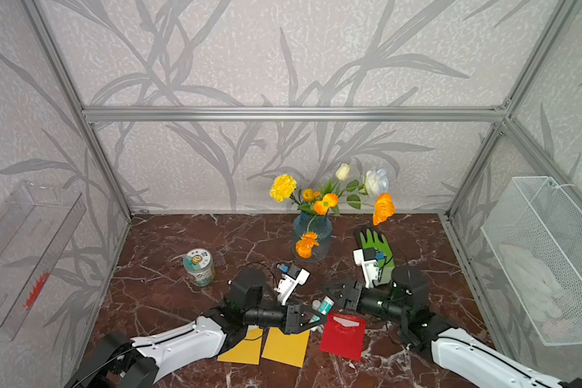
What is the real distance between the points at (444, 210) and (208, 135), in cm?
88.8
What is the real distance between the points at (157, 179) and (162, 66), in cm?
38.1
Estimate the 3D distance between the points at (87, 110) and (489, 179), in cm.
121.6
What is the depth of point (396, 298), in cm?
65.5
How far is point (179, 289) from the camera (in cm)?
103.9
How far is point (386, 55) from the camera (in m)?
0.869
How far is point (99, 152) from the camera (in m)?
1.037
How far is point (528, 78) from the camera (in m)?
0.874
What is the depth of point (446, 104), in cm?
96.9
